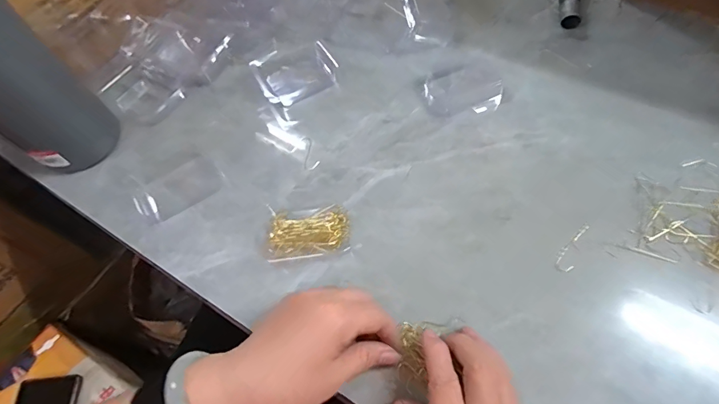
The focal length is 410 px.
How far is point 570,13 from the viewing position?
470 mm

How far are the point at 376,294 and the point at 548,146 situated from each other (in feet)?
0.76

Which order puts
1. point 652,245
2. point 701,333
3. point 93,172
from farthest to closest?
point 93,172 → point 652,245 → point 701,333

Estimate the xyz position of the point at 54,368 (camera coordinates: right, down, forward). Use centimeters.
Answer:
(-44.0, 24.3, 66.9)

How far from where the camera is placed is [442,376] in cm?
27.7

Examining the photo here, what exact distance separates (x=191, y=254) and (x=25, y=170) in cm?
22.4

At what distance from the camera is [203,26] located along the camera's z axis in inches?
20.50

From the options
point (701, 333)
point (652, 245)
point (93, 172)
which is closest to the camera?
point (701, 333)

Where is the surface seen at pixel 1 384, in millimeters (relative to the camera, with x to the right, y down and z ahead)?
(-501, 258, 658)

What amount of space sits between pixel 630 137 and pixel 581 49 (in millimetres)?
138

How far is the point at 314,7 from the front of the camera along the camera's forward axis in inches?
21.37

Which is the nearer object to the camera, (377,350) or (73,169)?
(377,350)

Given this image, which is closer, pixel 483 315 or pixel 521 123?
pixel 483 315

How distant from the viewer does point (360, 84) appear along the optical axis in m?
0.48

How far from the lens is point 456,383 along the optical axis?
10.80 inches

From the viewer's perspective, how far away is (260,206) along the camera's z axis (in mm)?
415

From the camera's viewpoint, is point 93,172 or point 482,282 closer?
point 482,282

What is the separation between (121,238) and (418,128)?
0.31 meters

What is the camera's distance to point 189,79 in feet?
1.67

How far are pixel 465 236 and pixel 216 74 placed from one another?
1.157 ft

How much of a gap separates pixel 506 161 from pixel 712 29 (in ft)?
1.10

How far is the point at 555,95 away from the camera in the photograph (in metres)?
0.44

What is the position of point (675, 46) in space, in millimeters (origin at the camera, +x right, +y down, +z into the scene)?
(381, -187, 452)
